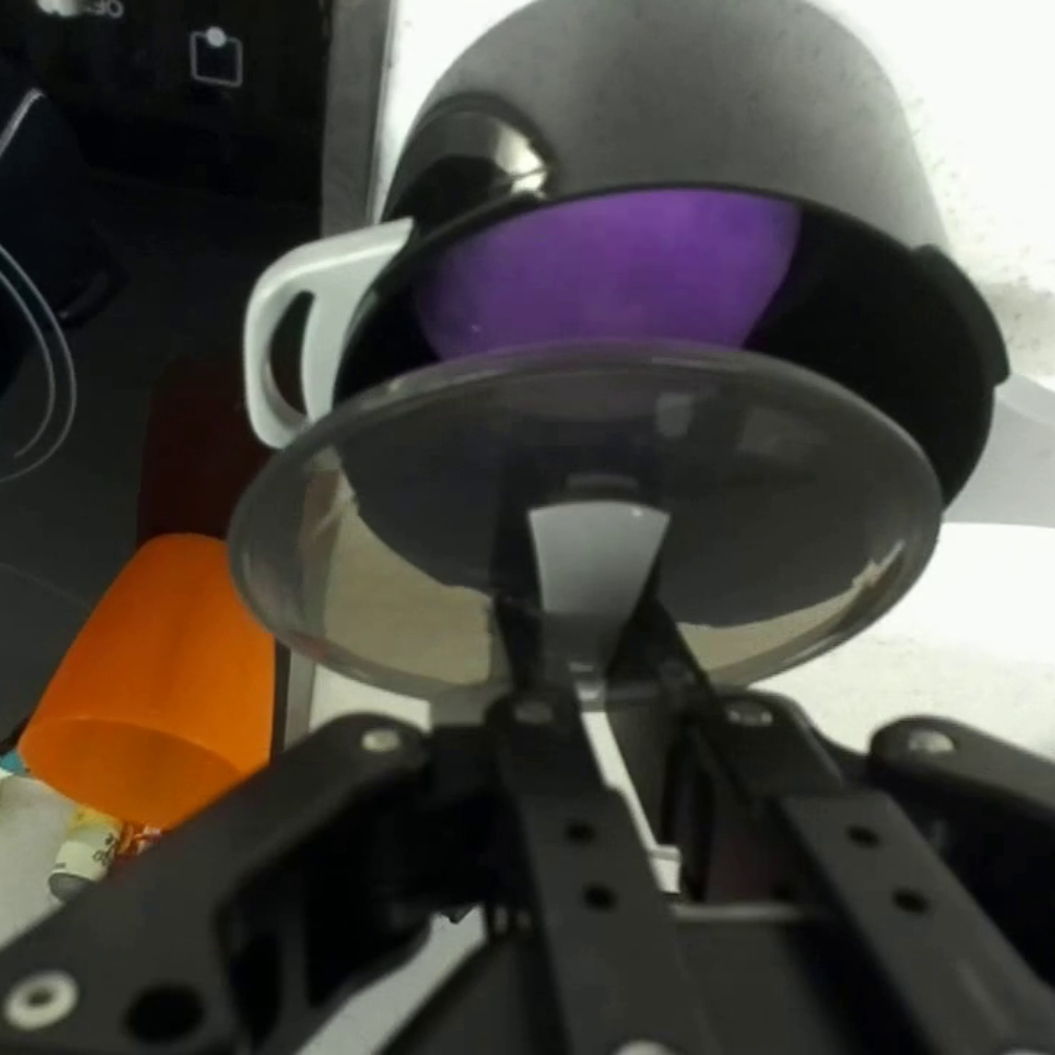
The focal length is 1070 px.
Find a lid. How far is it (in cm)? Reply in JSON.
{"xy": [387, 539], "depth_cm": 16.4}
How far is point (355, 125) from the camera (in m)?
0.239
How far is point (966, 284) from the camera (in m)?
0.158
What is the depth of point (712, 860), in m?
0.124
